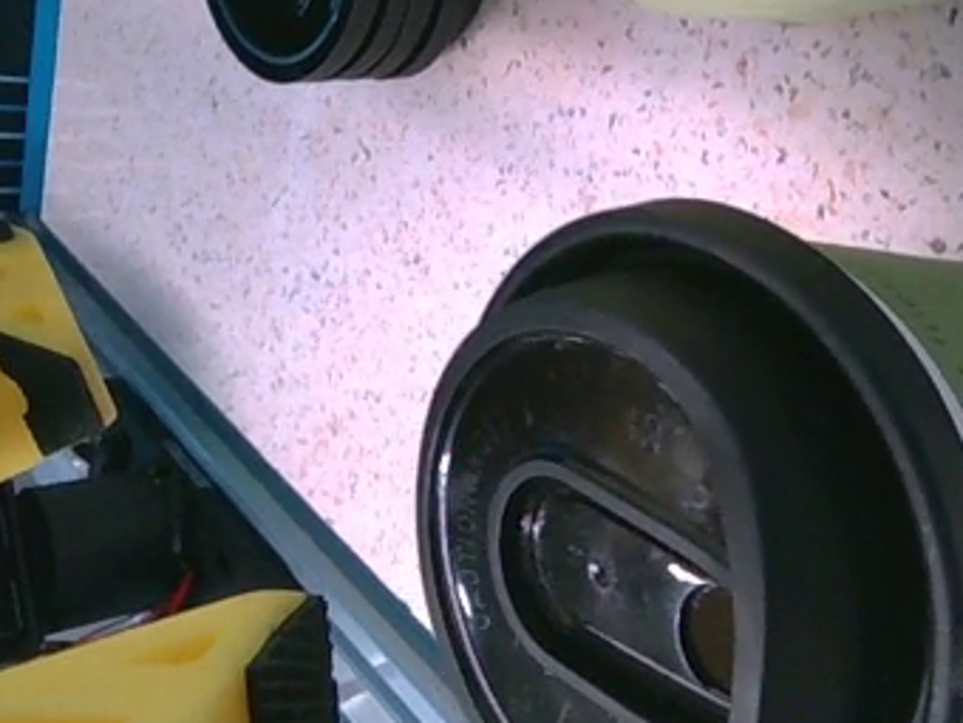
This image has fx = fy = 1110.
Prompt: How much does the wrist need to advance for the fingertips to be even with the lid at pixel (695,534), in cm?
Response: 2.6 cm

